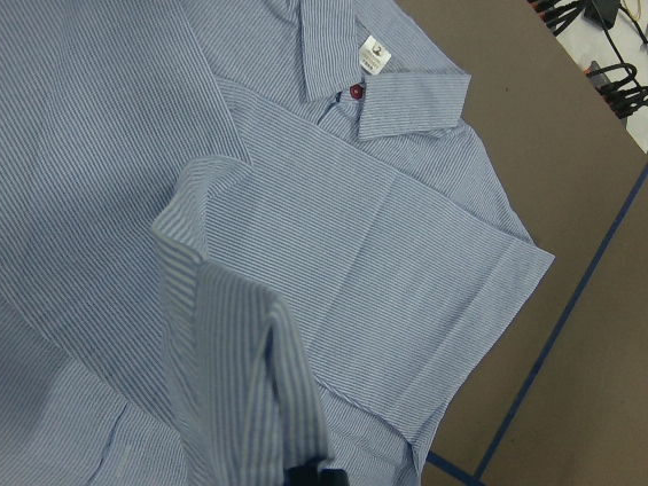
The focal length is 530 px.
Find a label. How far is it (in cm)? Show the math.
Location: (374, 55)
Opposite edges: (362, 46), (382, 66)
Size in the image = √((382 - 362)² + (66 - 46)²) = 28 px
Real size ≈ 2.4 cm
Distance from the camera = focal length × real size / size in the image = 530 × 2.4 / 28 = 45.4 cm
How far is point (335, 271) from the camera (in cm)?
43.2
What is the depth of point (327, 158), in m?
0.420
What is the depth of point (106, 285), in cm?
35.8
